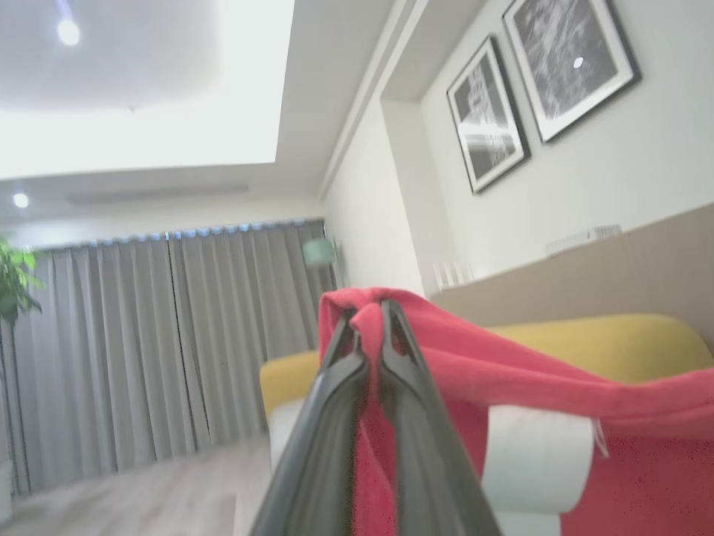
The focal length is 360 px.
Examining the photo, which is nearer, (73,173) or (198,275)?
(73,173)

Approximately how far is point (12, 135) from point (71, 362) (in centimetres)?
186.6

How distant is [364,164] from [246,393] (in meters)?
2.390

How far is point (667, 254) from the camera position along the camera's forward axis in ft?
2.763

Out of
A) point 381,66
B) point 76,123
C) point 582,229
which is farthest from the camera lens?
point 76,123

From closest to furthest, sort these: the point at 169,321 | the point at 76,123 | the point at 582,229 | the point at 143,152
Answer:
the point at 582,229
the point at 76,123
the point at 143,152
the point at 169,321

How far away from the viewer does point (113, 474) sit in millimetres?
2944

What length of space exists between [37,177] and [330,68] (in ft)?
7.868

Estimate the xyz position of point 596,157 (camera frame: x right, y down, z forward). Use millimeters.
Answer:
(847, -392, 1248)

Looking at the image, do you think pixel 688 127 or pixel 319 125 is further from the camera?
pixel 319 125

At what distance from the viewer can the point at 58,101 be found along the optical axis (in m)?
2.199

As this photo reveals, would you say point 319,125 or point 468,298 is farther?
point 319,125

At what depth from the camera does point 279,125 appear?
9.041ft

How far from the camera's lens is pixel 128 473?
113.82 inches

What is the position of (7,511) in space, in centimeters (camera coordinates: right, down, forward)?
(-227.8, 158.0, 223.1)

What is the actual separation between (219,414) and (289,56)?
2989 mm

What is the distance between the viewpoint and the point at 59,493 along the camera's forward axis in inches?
105.27

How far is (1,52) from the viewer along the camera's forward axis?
5.975 ft

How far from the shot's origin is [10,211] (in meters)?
3.095

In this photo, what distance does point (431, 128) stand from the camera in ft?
7.335

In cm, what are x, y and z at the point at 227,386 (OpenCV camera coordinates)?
(-122.4, 112.8, 344.5)

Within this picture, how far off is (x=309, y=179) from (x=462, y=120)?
2030mm

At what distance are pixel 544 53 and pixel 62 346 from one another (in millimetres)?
4011
